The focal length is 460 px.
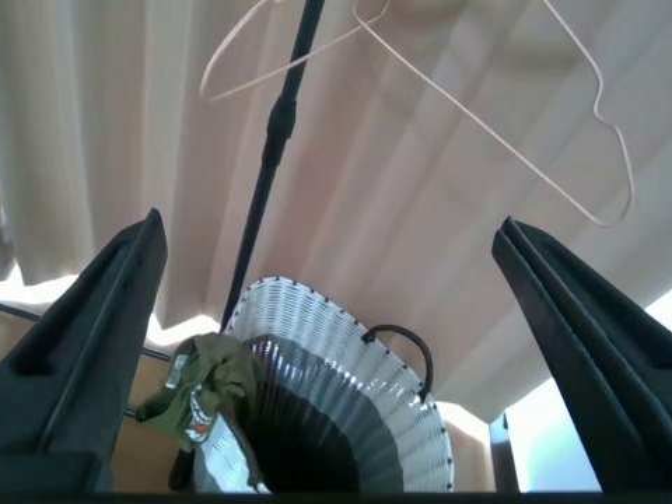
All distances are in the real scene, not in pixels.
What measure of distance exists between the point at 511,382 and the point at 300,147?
0.811 m

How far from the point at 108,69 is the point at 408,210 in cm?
61.9

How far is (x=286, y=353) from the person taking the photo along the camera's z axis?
0.951 metres

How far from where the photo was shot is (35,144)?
0.820m

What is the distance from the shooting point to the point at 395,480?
781 mm

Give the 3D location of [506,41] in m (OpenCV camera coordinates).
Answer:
(0.259, -0.324, 0.714)

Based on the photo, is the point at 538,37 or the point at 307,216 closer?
the point at 538,37

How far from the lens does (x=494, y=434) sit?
1215 millimetres

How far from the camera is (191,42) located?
2.368 ft

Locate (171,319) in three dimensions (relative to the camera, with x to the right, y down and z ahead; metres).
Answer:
(-0.433, 0.178, 1.156)

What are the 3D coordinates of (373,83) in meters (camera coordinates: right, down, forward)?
(0.059, -0.280, 0.758)

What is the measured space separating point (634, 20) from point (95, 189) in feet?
3.231

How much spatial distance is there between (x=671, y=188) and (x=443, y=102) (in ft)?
1.426

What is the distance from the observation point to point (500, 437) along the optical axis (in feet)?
3.920

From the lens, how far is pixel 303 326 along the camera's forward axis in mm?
903

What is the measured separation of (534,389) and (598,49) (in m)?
0.774

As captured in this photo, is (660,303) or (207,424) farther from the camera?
(660,303)

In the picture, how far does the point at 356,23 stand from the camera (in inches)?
27.19

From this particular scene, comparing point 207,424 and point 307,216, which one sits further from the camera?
point 307,216

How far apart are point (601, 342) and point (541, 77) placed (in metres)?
0.750

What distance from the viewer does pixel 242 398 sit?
650mm
